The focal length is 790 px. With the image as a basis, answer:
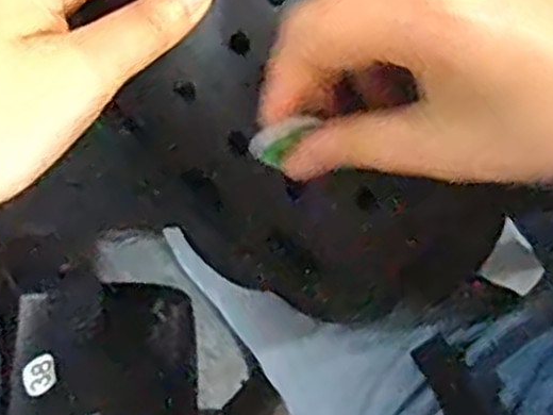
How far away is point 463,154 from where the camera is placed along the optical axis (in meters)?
0.228

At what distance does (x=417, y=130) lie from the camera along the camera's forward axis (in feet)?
0.766

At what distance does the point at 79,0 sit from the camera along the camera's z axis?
0.816 feet

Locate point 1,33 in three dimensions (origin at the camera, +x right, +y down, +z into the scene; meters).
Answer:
(-0.074, -0.049, 0.226)

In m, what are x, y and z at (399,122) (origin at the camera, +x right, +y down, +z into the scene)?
(0.039, -0.026, 0.237)

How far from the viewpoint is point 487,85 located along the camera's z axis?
20.6 centimetres

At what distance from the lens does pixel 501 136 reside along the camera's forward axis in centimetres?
21.7

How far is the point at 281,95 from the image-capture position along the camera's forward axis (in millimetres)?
241

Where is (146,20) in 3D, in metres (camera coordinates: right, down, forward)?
(-0.039, -0.060, 0.250)

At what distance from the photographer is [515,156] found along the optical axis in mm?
220

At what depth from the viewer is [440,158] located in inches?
9.14

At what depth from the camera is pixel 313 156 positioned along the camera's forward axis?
0.256m
